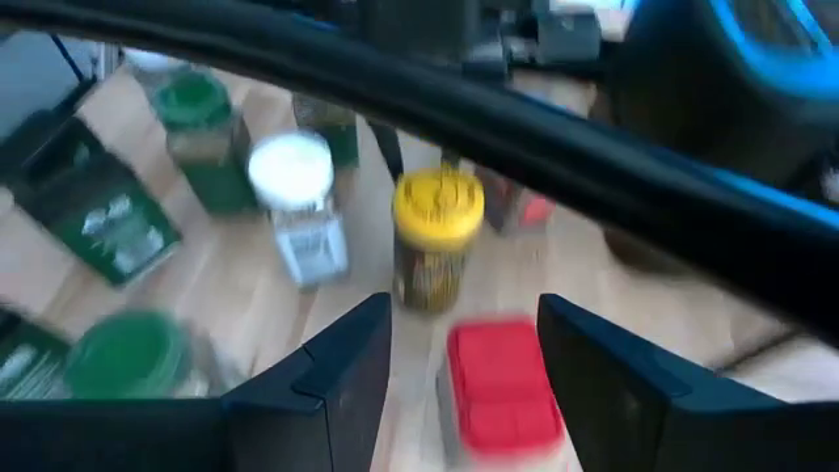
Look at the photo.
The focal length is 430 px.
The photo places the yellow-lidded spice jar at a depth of 22 centimetres.
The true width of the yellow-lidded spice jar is 4 centimetres.
